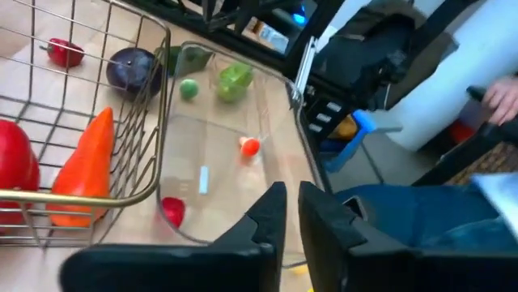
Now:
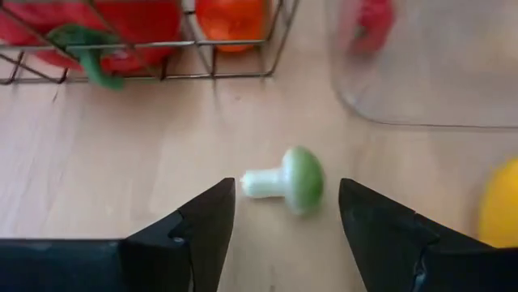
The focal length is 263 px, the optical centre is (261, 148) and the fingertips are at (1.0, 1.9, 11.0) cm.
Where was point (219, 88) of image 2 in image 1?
[49, 256]
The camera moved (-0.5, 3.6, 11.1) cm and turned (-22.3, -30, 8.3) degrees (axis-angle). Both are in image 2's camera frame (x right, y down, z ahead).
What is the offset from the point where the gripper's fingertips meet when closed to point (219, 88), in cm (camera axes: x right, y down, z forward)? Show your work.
In image 1: (49, 256)
Lens distortion: small
Corrected for the turn = (49, 256) rotated by (22.3, 30, -8.3) degrees = (234, 150)
Shift in y = 150 - 88 = 62 px
Pixels from centre = 150 - 148 = 2 px
Depth = (focal length · move down - pixels from centre · move ahead) / shift = (263 · 3.6 - 2 · 11.1) / 62 = (946.8 - 22.2) / 62 = 924.6 / 62 = 14.9 cm
Right of the camera = (x - centre x) · depth / focal length = (219 - 261) · 14.9 / 263 = -2.4 cm
Down from the camera = (y - centre y) · depth / focal length = (88 - 148) · 14.9 / 263 = -3.4 cm
From the fingertips = (right, down, depth) - fingertips = (-2.4, -3.4, 14.9) - (1.0, 1.9, 11.0) = (-3.4, -5.3, 3.9) cm
Between the fingers? no
